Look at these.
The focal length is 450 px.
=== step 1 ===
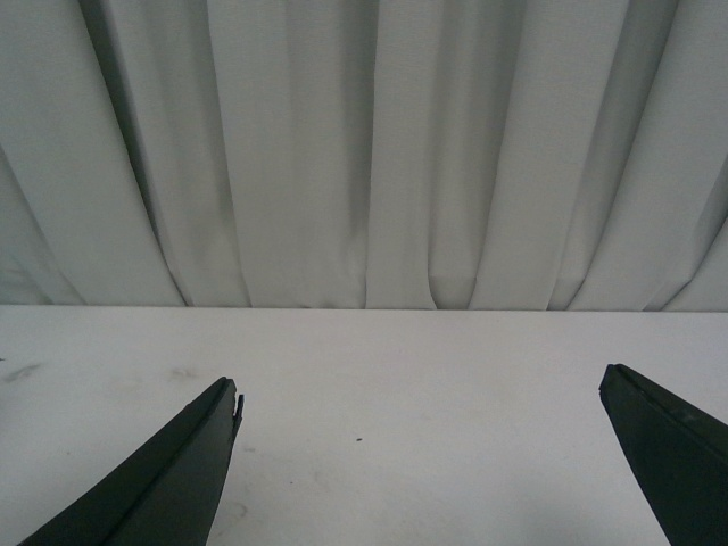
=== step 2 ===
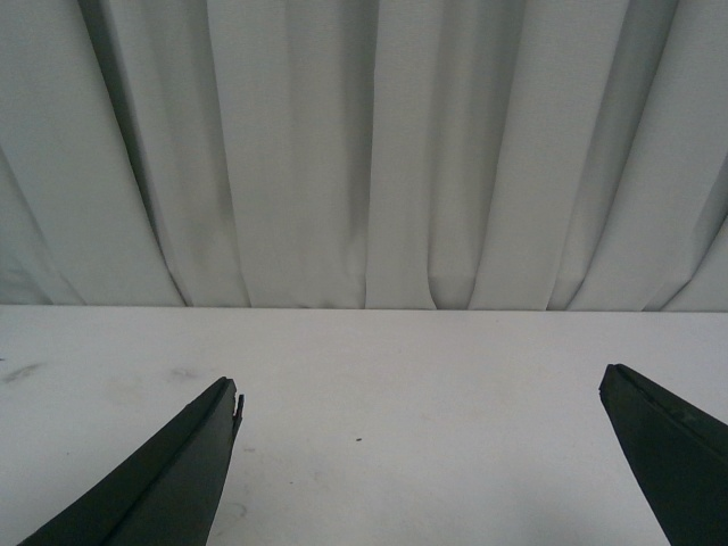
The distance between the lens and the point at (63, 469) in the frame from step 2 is 15.2 inches.
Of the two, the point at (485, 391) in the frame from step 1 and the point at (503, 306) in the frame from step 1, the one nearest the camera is the point at (485, 391) in the frame from step 1.
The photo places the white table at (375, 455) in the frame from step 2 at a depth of 15.5 inches.
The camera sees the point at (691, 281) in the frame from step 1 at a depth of 21.6 inches.
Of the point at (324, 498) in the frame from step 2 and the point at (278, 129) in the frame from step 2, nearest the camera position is the point at (324, 498) in the frame from step 2.
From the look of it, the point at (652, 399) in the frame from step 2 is 3.4 inches from the camera.
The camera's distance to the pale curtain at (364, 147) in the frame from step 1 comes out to 17.9 inches.
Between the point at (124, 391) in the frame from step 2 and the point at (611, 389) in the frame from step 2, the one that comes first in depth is the point at (611, 389) in the frame from step 2.
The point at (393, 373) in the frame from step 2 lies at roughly 19.1 inches from the camera.
